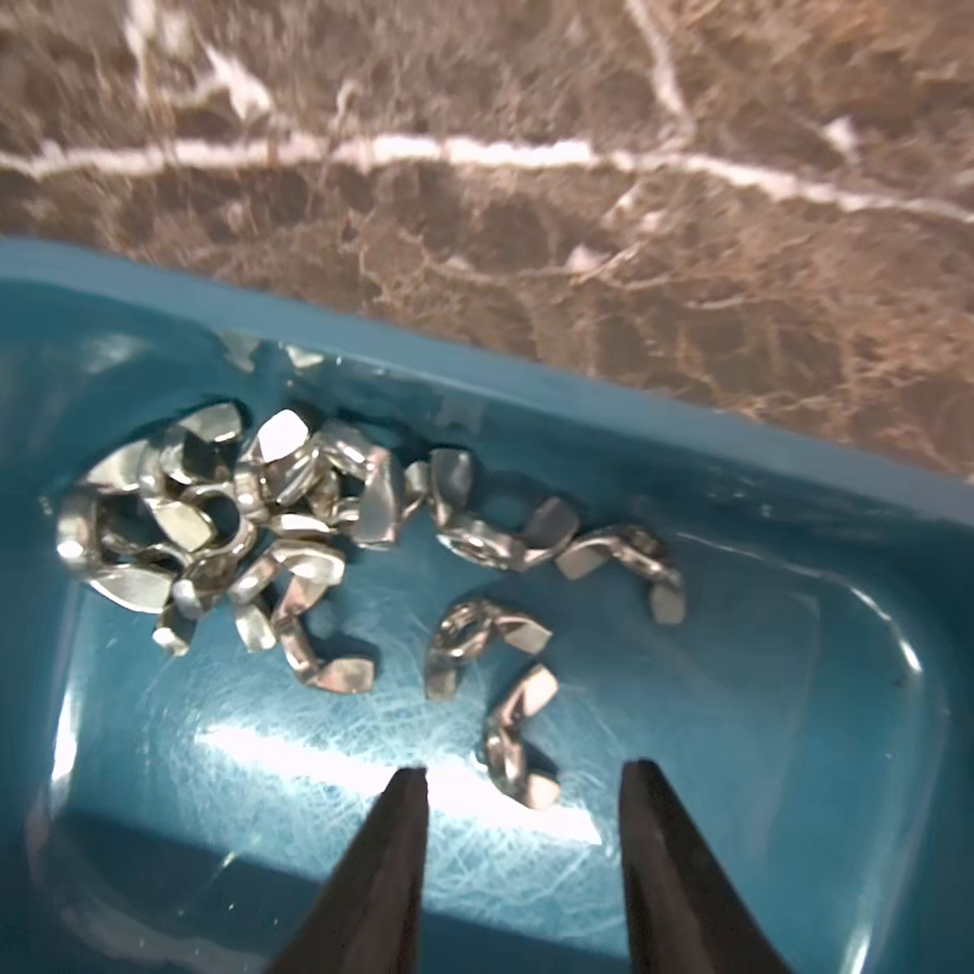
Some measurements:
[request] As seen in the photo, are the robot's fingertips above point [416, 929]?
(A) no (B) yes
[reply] B
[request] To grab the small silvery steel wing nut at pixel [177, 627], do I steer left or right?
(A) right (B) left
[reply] B
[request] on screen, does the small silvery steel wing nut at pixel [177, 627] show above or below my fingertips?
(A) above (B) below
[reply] A
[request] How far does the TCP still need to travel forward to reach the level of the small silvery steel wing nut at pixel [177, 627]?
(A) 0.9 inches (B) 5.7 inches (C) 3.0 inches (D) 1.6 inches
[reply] D
